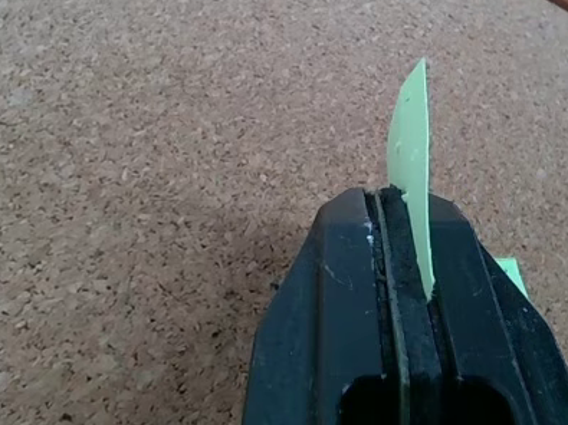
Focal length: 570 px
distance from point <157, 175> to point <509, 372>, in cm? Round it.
Straight line: 9 centimetres.
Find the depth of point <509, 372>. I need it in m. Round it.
Close to 0.06 metres.
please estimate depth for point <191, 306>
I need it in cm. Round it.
Somewhere near 11 centimetres.
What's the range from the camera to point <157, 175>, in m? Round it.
Roughly 0.13 metres from the viewpoint.
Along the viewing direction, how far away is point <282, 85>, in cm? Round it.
Roughly 16 centimetres.
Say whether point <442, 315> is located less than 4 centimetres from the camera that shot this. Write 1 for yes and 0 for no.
0
